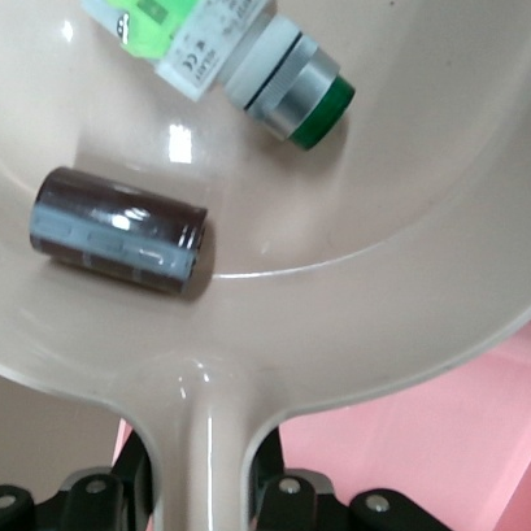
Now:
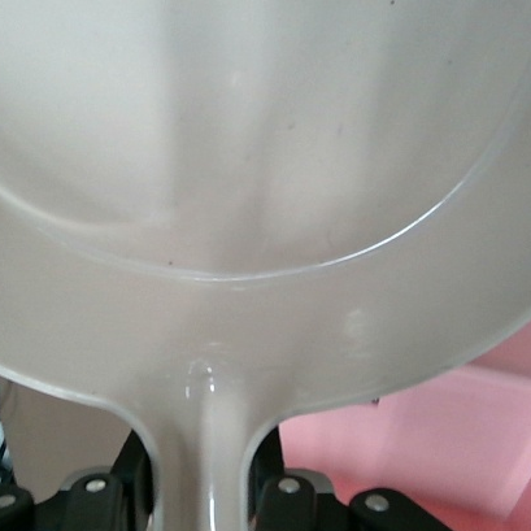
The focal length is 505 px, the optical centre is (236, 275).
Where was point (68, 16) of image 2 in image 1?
out of view
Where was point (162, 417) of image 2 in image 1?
moved
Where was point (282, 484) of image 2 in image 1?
on the gripper
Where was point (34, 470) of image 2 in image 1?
out of view
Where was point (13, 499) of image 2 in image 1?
on the gripper
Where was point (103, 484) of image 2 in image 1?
on the gripper
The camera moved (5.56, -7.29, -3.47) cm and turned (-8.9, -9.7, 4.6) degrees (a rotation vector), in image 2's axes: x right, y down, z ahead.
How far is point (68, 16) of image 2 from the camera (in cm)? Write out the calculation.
Match in image 1: out of view, so can't triangulate
Depth by eye ≈ 15.8 cm
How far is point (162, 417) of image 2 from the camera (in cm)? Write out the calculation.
Match in image 1: it moved, so can't triangulate
Depth by eye ≈ 14.3 cm
